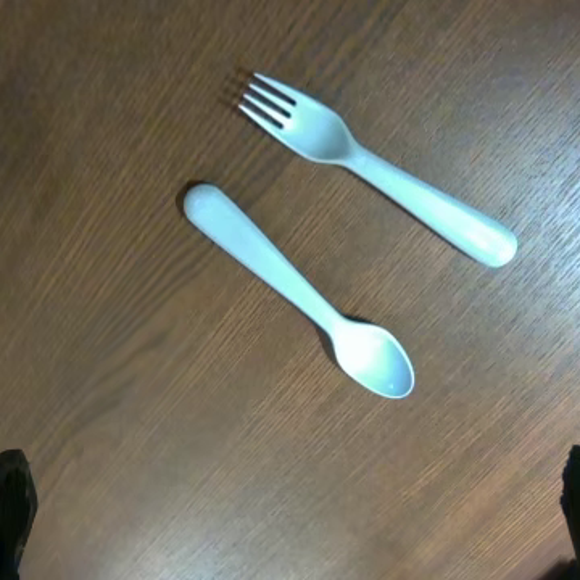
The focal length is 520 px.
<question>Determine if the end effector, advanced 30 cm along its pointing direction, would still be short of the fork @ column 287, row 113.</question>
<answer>No</answer>
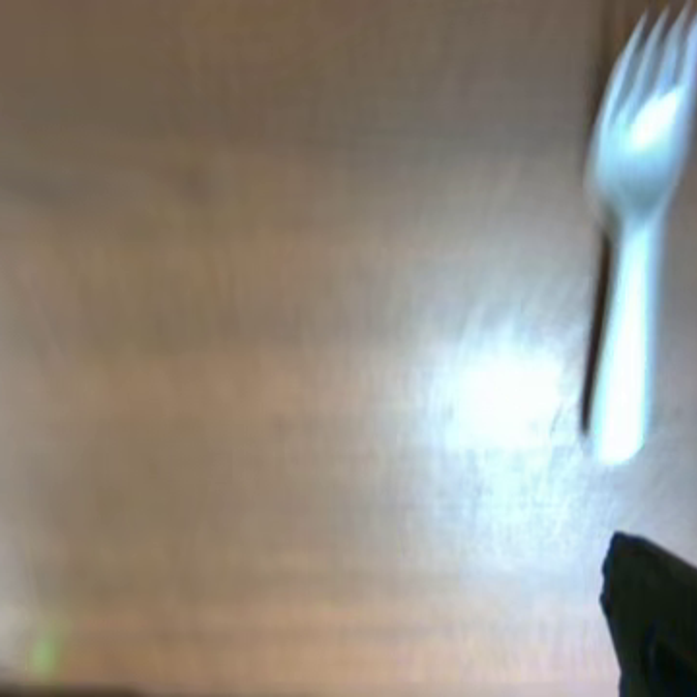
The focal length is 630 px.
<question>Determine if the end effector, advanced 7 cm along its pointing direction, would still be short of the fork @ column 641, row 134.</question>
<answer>Yes</answer>
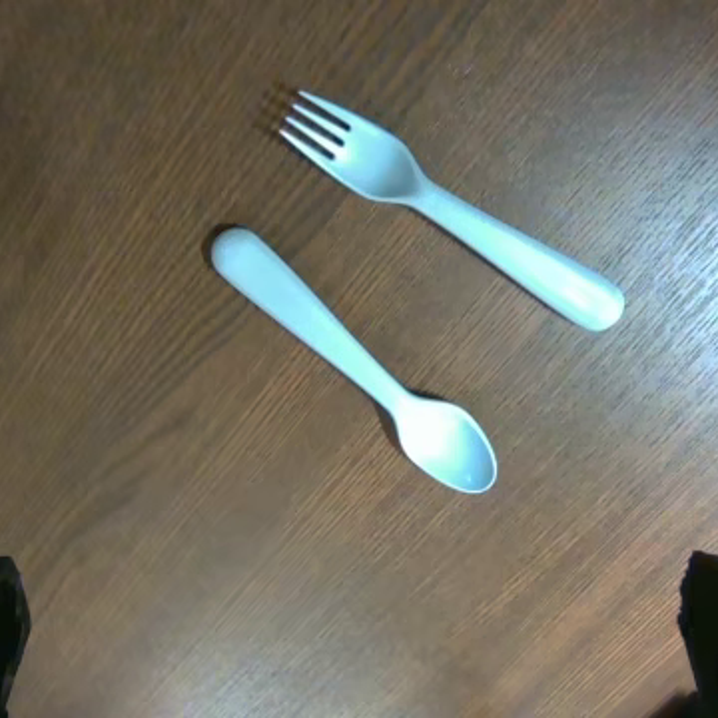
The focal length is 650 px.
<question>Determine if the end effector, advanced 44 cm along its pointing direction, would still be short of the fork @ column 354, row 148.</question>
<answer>No</answer>
